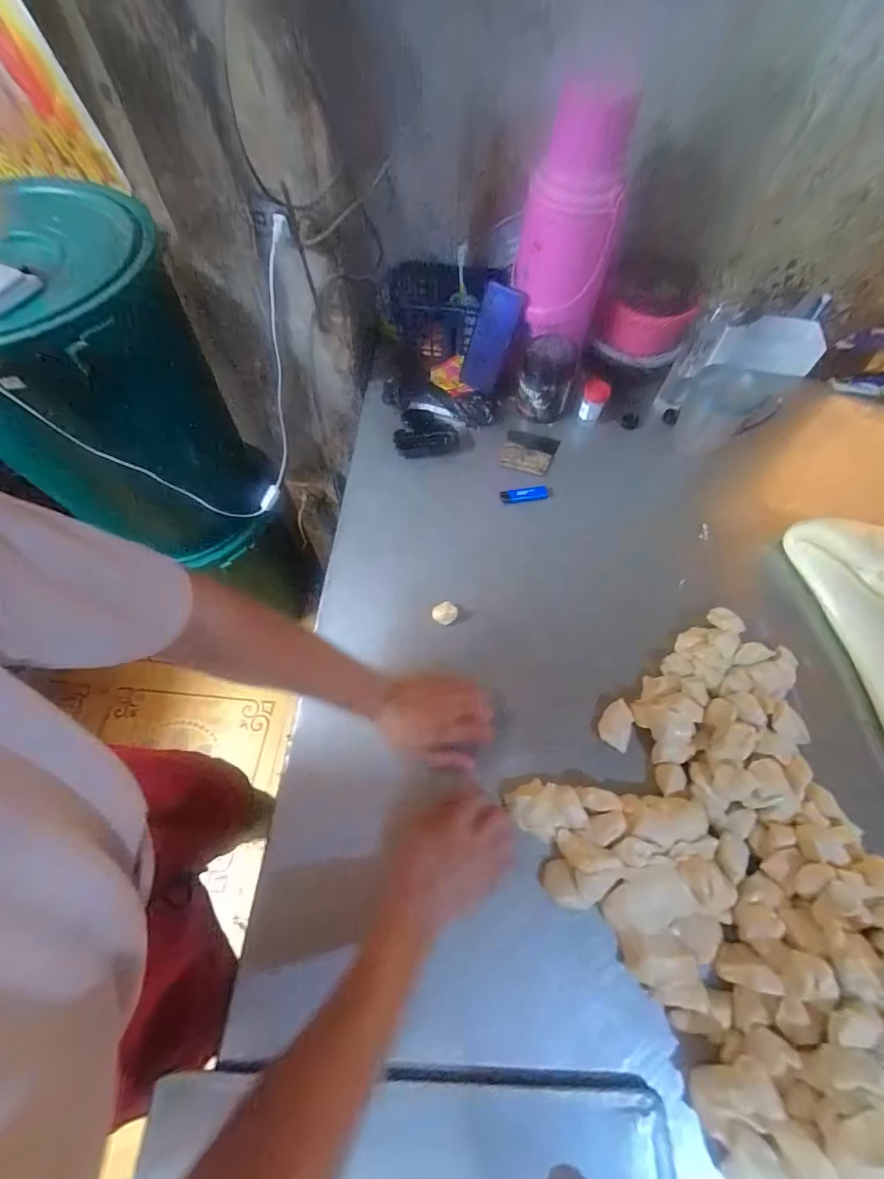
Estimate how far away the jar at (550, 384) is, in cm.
75.7
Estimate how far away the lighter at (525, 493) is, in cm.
70.7
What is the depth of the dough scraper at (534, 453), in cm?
74.7
